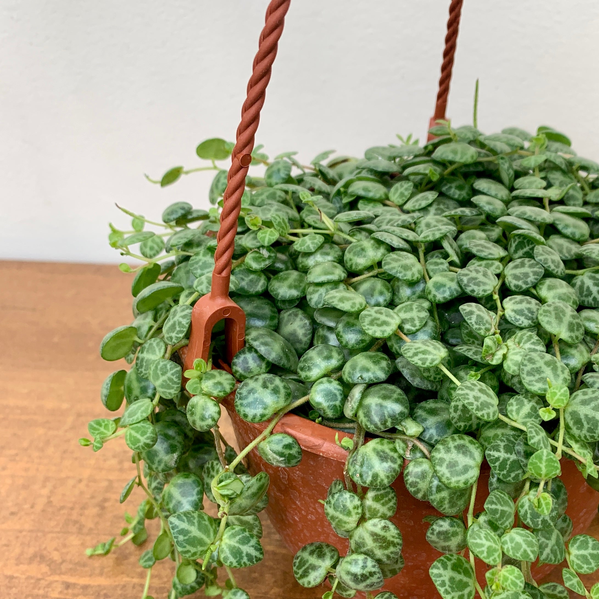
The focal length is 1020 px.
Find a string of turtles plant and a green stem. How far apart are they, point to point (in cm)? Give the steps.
String of turtles plant: at (419, 391), depth ≈ 32.4 cm
Green stem: at (266, 431), depth ≈ 30.7 cm
Offset in the image plane ≈ 4.8 cm
Depth offset = 32.4 - 30.7 = 1.7 cm
Straight-line distance = √(offset in the image plane² + depth offset²) = √(4.8² + 1.7²) = 5.1 cm
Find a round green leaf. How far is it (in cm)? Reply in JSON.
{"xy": [594, 415], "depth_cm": 29.2}
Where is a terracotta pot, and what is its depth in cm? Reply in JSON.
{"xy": [409, 515], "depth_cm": 32.1}
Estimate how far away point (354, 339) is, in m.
0.316
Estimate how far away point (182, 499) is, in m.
0.322
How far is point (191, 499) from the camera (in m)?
0.323
